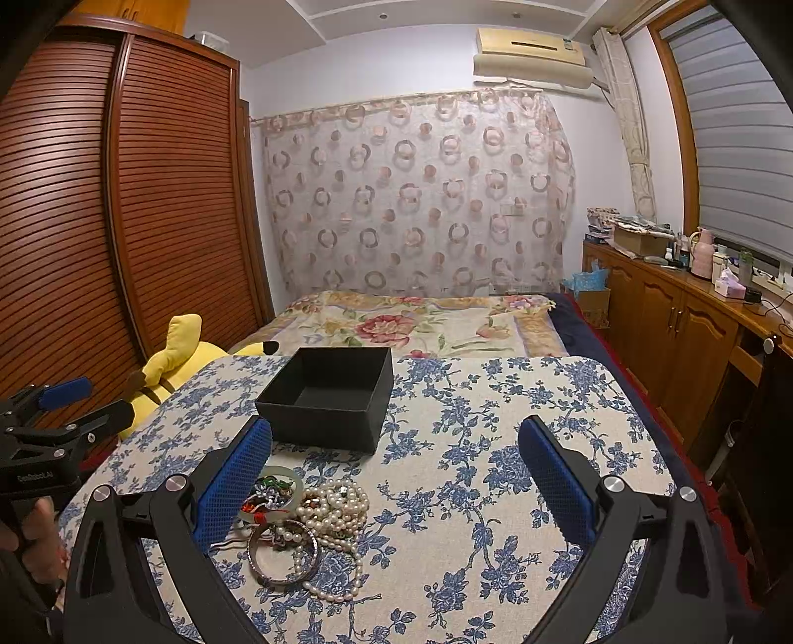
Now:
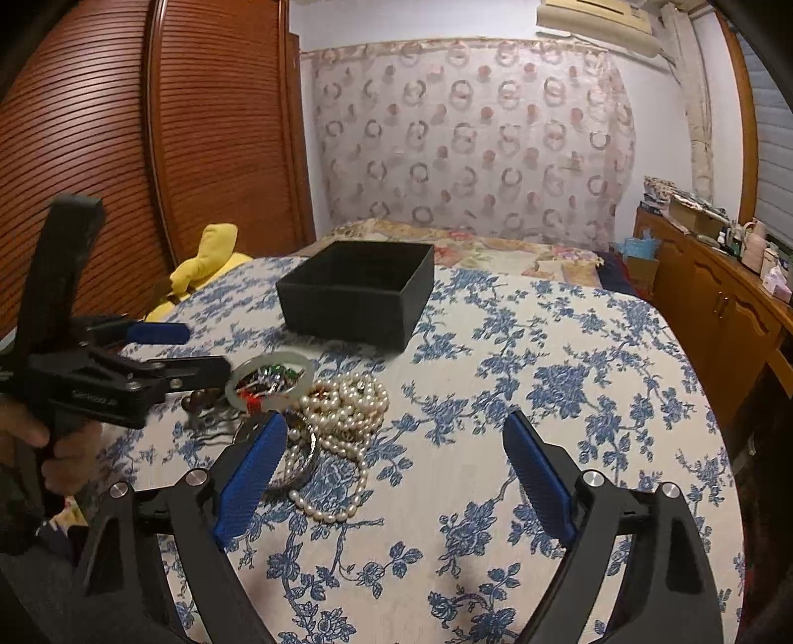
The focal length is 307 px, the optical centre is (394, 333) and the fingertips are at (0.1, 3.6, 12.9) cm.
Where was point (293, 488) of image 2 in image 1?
[305, 580]
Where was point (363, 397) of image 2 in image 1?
[347, 501]
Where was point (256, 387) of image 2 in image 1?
[256, 499]
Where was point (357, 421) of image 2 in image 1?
[346, 522]
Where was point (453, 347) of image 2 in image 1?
[417, 444]
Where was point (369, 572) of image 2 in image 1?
[377, 633]
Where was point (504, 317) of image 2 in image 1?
[459, 407]
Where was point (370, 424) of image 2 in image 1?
[357, 523]
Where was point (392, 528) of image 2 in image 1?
[388, 599]
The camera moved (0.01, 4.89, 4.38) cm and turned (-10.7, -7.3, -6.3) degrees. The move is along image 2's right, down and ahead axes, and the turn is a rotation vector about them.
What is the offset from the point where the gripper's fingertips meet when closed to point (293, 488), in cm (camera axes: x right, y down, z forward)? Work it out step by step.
In image 1: (305, 580)
Lens distortion: too large to triangulate
Estimated depth ~ 16.1 cm
Right of the camera ~ -6.1 cm
Down from the camera ~ 9.4 cm
Offset = (right, down, depth) - fingertips = (-6.1, 9.4, 16.1) - (0.1, 3.6, 12.9) = (-6.2, 5.8, 3.2) cm
Would the fingertips close on that exact spot? no
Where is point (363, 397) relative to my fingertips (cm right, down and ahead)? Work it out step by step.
In image 1: (347, 501)
Lens distortion: too large to triangulate
Estimated depth ~ 21.5 cm
Right of the camera = (x - centre x) * depth / focal length = (363 - 394) * 21.5 / 307 = -2.2 cm
Down from the camera = (y - centre y) * depth / focal length = (397 - 333) * 21.5 / 307 = 4.5 cm
Offset = (right, down, depth) - fingertips = (-2.2, 4.5, 21.5) - (0.1, 3.6, 12.9) = (-2.3, 0.9, 8.6) cm
Would the fingertips close on that exact spot? no
